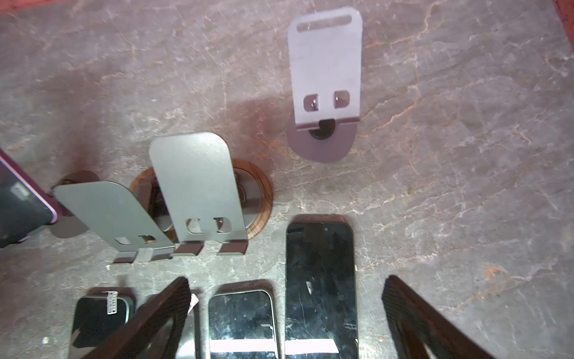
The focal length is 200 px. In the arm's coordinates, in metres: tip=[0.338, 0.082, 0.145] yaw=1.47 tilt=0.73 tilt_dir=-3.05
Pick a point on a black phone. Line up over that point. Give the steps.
Black phone: at (320, 279)
Spot straight below the gripper: (300, 255)
Error right in the picture ≈ 0.019 m
Error up in the picture ≈ -0.022 m
Picture right, in the arm's axes = (cos(yaw), sin(yaw)) = (cos(1.47), sin(1.47)) = (0.101, 0.995)
Picture up, in the arm's axes = (-sin(yaw), cos(yaw)) = (-0.995, 0.101)
Move = error right * picture right + error up * picture up = 0.019 * (0.101, 0.995) + (-0.022) * (-0.995, 0.101) = (0.024, 0.017) m
New position = tip + move = (0.338, 0.082) + (0.024, 0.017) = (0.362, 0.099) m
Length of the move = sqrt(0.024^2 + 0.017^2) = 0.029 m
Lined up before the move (within 0.02 m)? 0.029 >= 0.02, so no
